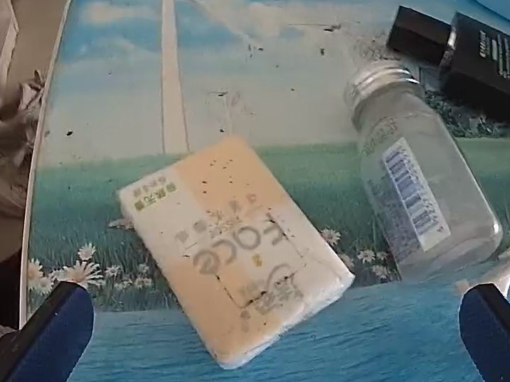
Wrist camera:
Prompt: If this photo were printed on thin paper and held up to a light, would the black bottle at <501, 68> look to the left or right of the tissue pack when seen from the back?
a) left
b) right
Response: a

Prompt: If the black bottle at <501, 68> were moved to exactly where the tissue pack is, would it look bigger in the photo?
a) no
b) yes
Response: b

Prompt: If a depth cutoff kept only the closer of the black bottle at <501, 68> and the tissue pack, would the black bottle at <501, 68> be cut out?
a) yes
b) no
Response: a

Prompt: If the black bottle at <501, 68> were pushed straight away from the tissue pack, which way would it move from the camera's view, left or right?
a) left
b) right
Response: b

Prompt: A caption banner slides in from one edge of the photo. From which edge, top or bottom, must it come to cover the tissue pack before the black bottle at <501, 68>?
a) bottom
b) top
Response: a

